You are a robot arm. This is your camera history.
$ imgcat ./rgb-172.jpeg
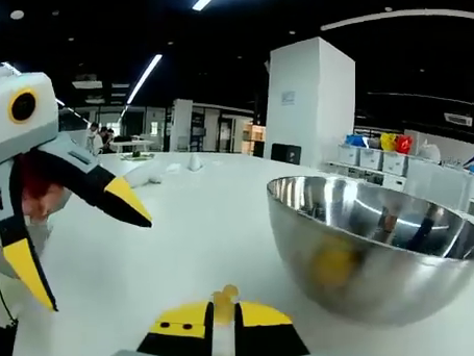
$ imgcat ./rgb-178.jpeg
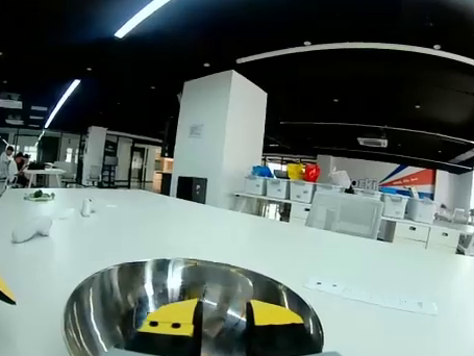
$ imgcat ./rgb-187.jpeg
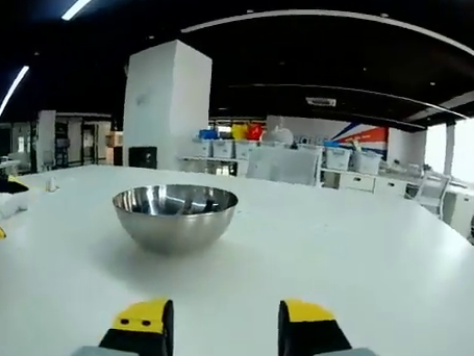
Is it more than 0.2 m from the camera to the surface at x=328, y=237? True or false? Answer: True
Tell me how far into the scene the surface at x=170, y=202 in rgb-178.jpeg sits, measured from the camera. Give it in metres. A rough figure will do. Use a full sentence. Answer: Along the camera's viewing axis, the surface at x=170, y=202 in rgb-178.jpeg is 1.30 m out.
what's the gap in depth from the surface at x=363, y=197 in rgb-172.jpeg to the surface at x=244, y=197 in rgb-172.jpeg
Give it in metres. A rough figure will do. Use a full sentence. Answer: With the surface at x=363, y=197 in rgb-172.jpeg set to zero depth, the surface at x=244, y=197 in rgb-172.jpeg sits at 0.27 m.
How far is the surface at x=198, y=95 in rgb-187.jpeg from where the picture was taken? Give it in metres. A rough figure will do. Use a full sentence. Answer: The distance from the camera to the surface at x=198, y=95 in rgb-187.jpeg is 3.28 m.
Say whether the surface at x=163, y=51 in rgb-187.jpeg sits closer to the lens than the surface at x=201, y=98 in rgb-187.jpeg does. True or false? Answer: True
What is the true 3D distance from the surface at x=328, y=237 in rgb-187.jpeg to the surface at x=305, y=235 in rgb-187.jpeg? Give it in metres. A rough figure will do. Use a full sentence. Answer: The distance separating the surface at x=328, y=237 in rgb-187.jpeg and the surface at x=305, y=235 in rgb-187.jpeg is roughly 0.05 m.
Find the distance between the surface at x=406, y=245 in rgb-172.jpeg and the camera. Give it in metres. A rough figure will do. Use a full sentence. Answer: The camera's distance to the surface at x=406, y=245 in rgb-172.jpeg comes out to 0.15 m.
